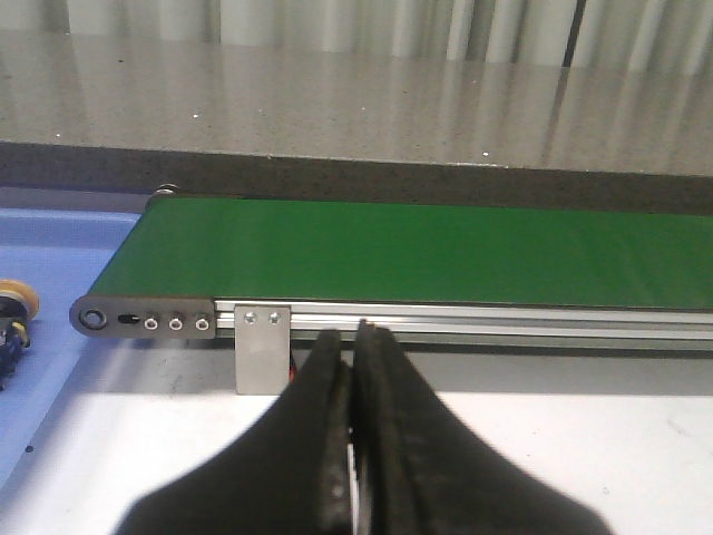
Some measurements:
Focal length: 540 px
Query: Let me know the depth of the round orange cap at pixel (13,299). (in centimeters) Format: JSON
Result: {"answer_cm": 37.7}
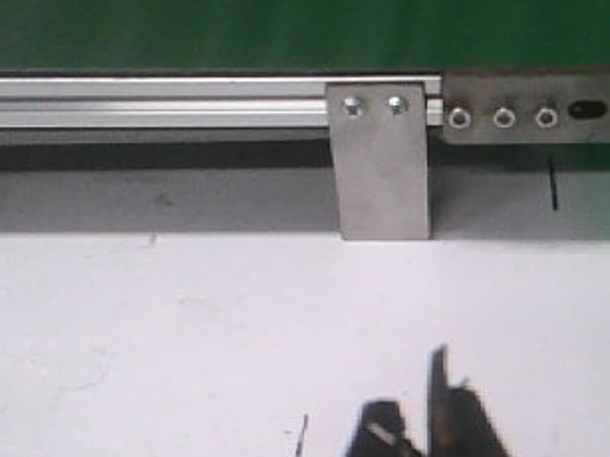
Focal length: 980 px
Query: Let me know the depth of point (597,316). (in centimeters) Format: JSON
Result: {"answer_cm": 32.3}
